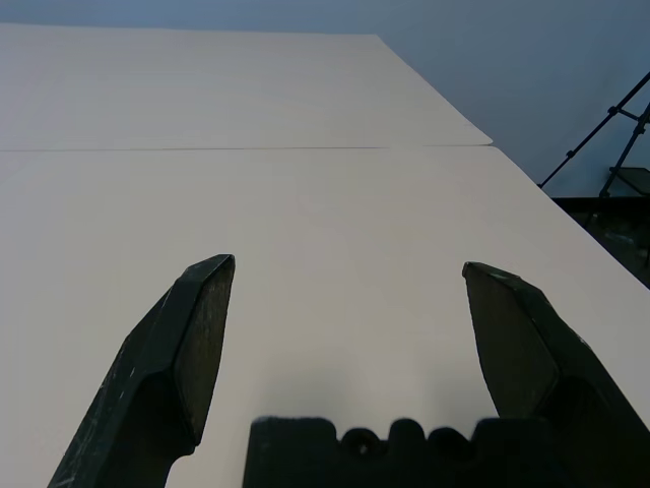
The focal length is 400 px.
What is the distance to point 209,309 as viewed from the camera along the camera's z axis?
9.7 centimetres

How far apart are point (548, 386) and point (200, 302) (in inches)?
2.92

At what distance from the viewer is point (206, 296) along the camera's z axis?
95 millimetres

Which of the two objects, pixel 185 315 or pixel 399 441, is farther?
pixel 185 315

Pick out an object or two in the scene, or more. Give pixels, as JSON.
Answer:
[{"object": "black tripod stand", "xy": [597, 125]}, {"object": "blue-grey wall", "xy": [527, 51]}]

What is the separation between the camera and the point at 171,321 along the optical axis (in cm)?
8.2

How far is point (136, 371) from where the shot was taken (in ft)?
0.228

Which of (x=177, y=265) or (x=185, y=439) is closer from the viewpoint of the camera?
(x=185, y=439)

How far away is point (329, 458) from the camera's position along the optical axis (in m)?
0.056

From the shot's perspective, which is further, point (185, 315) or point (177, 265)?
point (177, 265)

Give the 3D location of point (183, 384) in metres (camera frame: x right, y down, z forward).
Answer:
(-0.026, 0.027, 0.076)

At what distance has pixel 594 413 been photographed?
0.227 ft

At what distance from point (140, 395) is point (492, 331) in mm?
84

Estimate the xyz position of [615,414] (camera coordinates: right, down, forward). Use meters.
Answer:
(0.049, 0.028, 0.066)

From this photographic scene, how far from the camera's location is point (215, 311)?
0.102 meters

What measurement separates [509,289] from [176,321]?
0.078 meters

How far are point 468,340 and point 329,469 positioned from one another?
16.1cm

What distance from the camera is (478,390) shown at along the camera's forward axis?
0.175 metres
